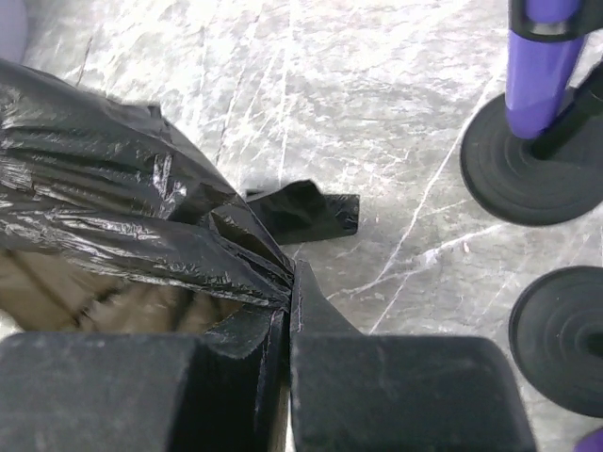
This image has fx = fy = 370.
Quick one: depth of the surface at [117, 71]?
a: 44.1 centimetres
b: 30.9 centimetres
a
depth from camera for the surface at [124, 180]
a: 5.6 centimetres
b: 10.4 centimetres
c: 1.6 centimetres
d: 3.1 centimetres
b
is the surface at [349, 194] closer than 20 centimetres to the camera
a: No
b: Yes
a
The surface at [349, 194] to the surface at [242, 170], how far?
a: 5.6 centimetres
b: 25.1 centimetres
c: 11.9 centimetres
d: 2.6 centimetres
c
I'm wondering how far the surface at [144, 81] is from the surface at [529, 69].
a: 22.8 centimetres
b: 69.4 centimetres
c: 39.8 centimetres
c
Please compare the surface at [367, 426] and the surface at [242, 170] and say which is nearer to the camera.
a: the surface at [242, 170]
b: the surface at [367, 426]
b
